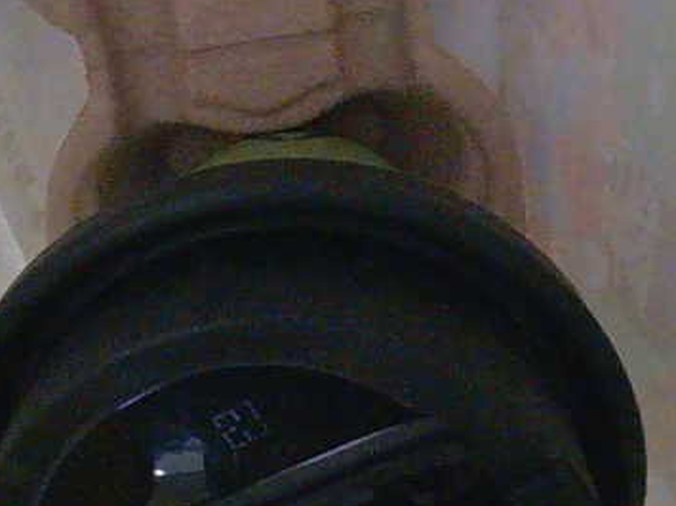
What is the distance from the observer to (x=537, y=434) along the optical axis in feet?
0.240

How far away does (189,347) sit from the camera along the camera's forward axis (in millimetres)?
70

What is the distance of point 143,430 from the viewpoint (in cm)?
7.4

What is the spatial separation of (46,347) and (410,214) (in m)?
0.044

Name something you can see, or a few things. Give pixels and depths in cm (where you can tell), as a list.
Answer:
- pulp carrier [246,0]
- takeout coffee [292,457]: 7.5 cm

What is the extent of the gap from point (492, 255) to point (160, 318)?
36mm

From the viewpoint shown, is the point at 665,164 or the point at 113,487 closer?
the point at 113,487

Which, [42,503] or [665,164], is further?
[665,164]

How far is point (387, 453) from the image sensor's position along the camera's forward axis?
7.3 centimetres

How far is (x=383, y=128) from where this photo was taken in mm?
154

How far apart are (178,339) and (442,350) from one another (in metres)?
0.025

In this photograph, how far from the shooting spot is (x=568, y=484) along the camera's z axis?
7.3 cm

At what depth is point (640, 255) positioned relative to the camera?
0.220 meters

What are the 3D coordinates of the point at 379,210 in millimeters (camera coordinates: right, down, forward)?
(4, -5, 81)

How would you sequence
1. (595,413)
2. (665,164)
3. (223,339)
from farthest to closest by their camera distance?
(665,164) > (595,413) > (223,339)

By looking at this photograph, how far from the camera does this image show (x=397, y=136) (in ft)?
0.510

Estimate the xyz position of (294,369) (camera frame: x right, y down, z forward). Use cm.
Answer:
(-0.4, 1.2, 7.3)
